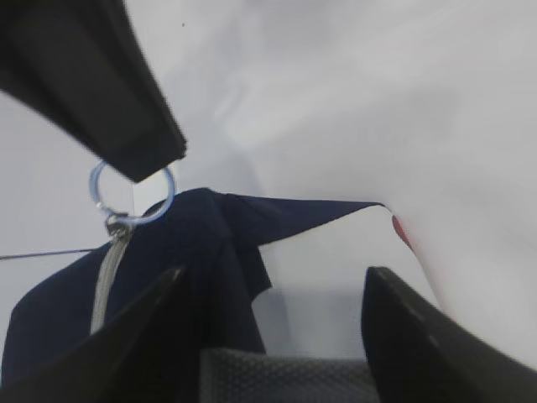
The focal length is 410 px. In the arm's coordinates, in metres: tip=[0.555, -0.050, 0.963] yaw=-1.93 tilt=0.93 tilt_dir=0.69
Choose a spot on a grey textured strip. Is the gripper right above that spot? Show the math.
Grey textured strip: at (285, 379)
Where the gripper would land: (516, 254)
Gap right in the picture ≈ 0.008 m (as if seen from straight overhead; perspective puts the point's pixel left of the landing spot)
Gap up in the picture ≈ -0.019 m
Picture right, in the arm's axes = (cos(yaw), sin(yaw)) = (cos(-1.93), sin(-1.93)) = (-0.352, -0.936)
Picture up, in the arm's axes = (-sin(yaw), cos(yaw)) = (0.936, -0.352)
Move = gap right * picture right + gap up * picture up = 0.008 * (-0.352, -0.936) + (-0.019) * (0.936, -0.352) = (-0.021, -0.001) m
Target = tip + move = (0.555, -0.050) + (-0.021, -0.001) = (0.534, -0.051) m
Length of the move = sqrt((-0.021)^2 + (-0.001)^2) = 0.021 m
Lined up (within 0.02 m)? 0.021 >= 0.02, so no
